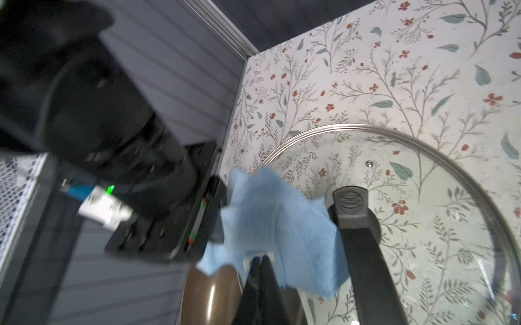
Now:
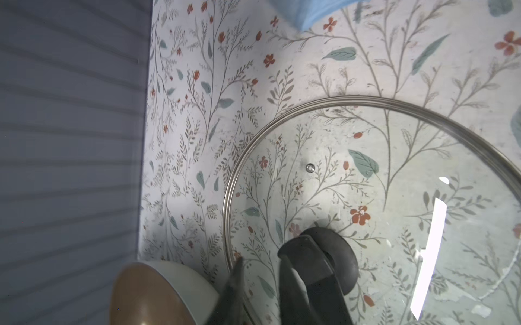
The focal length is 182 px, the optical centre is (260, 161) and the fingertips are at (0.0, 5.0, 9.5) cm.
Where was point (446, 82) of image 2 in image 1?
[455, 120]
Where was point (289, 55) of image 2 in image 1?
[345, 104]
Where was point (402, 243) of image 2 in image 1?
[434, 226]
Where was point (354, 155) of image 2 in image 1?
[394, 165]
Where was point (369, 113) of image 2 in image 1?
[403, 139]
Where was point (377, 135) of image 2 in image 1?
[410, 152]
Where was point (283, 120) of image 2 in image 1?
[339, 144]
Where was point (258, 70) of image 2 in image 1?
[321, 113]
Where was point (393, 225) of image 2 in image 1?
[426, 213]
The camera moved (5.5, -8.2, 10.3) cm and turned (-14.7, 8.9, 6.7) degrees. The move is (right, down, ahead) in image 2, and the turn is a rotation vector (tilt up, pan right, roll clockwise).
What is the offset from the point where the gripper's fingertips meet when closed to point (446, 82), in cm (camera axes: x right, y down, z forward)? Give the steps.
Same point in image 1: (455, 120)
Lens distortion: small
Without the rotation = (455, 120) rotated by (14.7, -8.9, -6.7) degrees = (410, 56)
Disparity in x = 410 - 446 = -36 px
Pixels from centre = 410 - 260 = 150 px
Depth = (focal length × move right - pixels from centre × move ahead) / disparity = (182 × 5.5 - 150 × 10.3) / (-36) = (1001 - 1545) / (-36) = -544 / (-36) = 15.1 cm
Right of the camera ≈ 15.4 cm
Down from the camera ≈ -6.1 cm
From the fingertips = (right, down, depth) - fingertips = (15.4, -6.1, 15.1) - (0.0, 5.0, 9.5) = (15.4, -11.1, 5.6) cm
Would closing now pinch that exact spot? no
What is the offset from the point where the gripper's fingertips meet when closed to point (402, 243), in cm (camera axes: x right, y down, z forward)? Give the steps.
Same point in image 1: (434, 226)
Lens distortion: small
Without the rotation = (434, 226) rotated by (14.7, -8.9, -6.7) degrees = (384, 157)
Disparity in y = 157 - 243 = -86 px
Pixels from centre = 157 - 161 = -4 px
Depth = (focal length × move down - pixels from centre × move ahead) / disparity = (182 × (-8.2) - (-4) × 10.3) / (-86) = (-1492.4 - (-41.2)) / (-86) = -1451.2 / (-86) = 16.9 cm
Right of the camera ≈ 13.1 cm
Down from the camera ≈ 7.1 cm
From the fingertips = (right, down, depth) - fingertips = (13.1, 7.1, 16.9) - (0.0, 5.0, 9.5) = (13.1, 2.1, 7.4) cm
Would closing now pinch that exact spot? no
